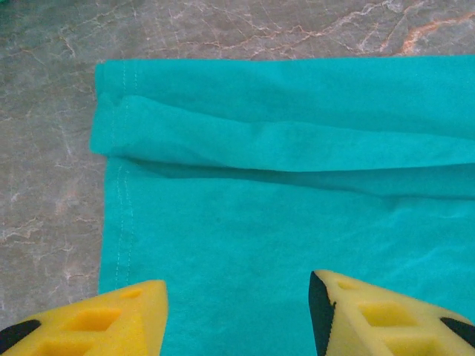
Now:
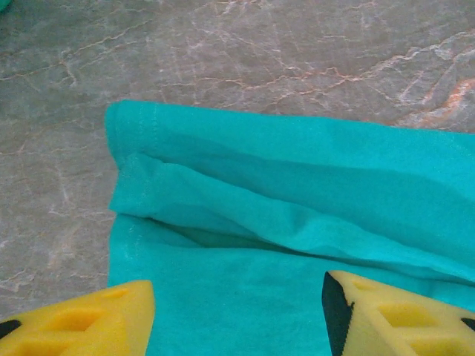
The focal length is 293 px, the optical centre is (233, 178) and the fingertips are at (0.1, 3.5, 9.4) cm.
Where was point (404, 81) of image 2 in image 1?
[362, 33]
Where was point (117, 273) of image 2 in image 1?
[112, 213]
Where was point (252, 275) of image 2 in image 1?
[231, 202]
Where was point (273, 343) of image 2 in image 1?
[257, 264]
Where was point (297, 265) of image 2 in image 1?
[270, 191]
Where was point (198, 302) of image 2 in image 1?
[184, 232]
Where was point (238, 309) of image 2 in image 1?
[222, 235]
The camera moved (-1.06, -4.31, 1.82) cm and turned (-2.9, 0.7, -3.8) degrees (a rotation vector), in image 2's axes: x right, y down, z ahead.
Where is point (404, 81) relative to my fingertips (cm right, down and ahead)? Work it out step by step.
Match in image 1: (362, 33)
Lens distortion: small
Without the rotation = (362, 33) rotated by (2.9, -0.7, 3.8) degrees = (371, 24)
Shift in y = 24 - 81 = -57 px
Pixels from centre = 24 - 178 = -154 px
Depth = (focal length · move down - pixels from centre · move ahead) / shift = (293 · (-4.31) - (-154) · 1.82) / (-57) = (-1262.83 - (-280.28)) / (-57) = -982.55 / (-57) = 17.2 cm
Right of the camera ≈ 10.2 cm
Down from the camera ≈ -5.8 cm
Offset = (right, down, depth) - fingertips = (10.2, -5.8, 17.2) - (0.1, 3.5, 9.4) = (10.1, -9.3, 7.8) cm
Between the fingers? no
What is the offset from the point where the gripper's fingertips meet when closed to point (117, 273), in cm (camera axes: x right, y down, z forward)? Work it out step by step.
Match in image 1: (112, 213)
Lens distortion: small
Without the rotation = (112, 213) rotated by (2.9, -0.7, 3.8) degrees = (107, 190)
Shift in y = 190 - 273 = -83 px
Pixels from centre = 190 - 178 = 12 px
Depth = (focal length · move down - pixels from centre · move ahead) / shift = (293 · (-4.31) - 12 · 1.82) / (-83) = (-1262.83 - 21.84) / (-83) = -1284.67 / (-83) = 15.5 cm
Right of the camera = (x - centre x) · depth / focal length = (117 - 233) · 15.5 / 293 = -6.1 cm
Down from the camera = (y - centre y) · depth / focal length = (273 - 178) · 15.5 / 293 = 5.0 cm
Offset = (right, down, depth) - fingertips = (-6.1, 5.0, 15.5) - (0.1, 3.5, 9.4) = (-6.2, 1.5, 6.1) cm
Between the fingers? no
